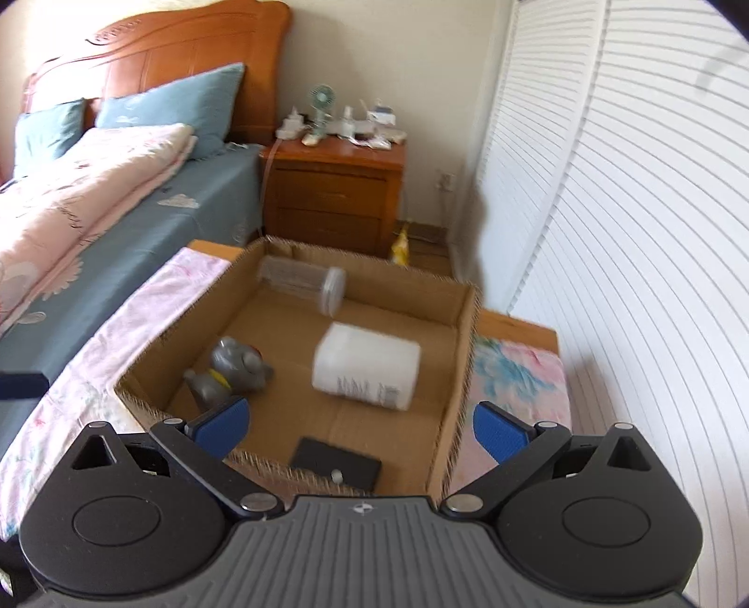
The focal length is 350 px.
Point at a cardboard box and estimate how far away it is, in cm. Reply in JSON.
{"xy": [461, 374], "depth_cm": 27.7}
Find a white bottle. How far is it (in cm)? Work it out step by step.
Pixel: (368, 367)
Opposite edges: (314, 353), (417, 378)
Apparent span = sqrt((417 - 314)^2 + (378 - 353)^2) = 106 px
True span: about 8.7 cm
Distance = focal length * true span / apparent span = 350 * 8.7 / 106 = 28.7 cm
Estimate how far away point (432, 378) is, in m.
0.33
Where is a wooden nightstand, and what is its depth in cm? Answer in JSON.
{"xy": [335, 197], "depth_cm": 111.9}
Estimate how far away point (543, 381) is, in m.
0.35
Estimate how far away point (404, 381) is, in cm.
27.4
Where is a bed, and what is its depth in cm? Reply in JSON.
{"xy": [94, 197], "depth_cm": 62.5}
